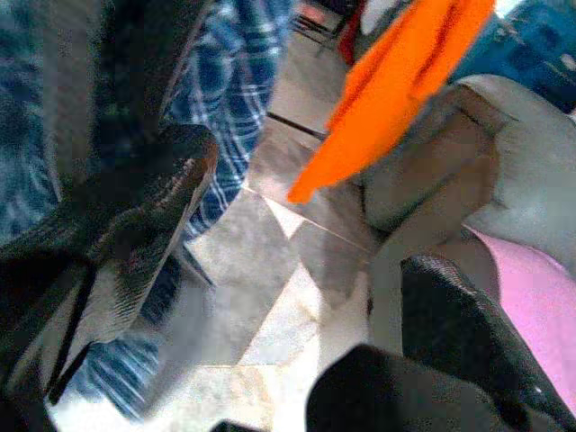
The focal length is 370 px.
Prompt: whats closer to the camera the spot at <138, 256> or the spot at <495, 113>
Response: The spot at <138, 256>.

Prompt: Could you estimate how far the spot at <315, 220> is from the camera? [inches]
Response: 37.7 inches.

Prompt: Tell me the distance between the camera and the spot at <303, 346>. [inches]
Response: 30.9 inches.

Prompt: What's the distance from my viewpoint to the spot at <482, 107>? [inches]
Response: 32.7 inches.

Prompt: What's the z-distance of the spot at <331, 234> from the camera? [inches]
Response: 37.2 inches.

